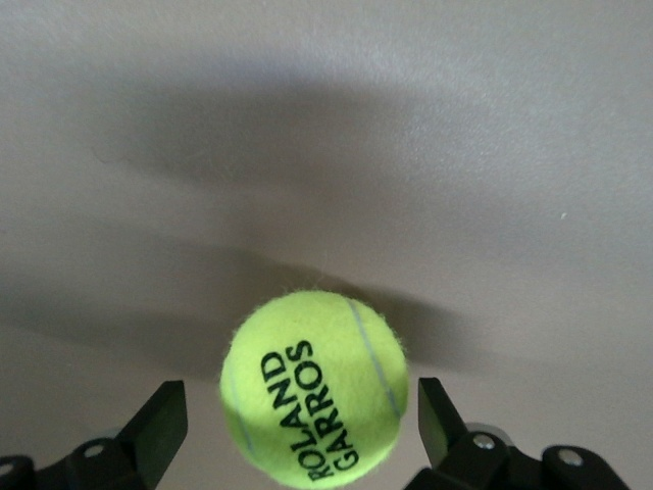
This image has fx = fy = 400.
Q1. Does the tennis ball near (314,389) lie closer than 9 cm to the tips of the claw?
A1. Yes

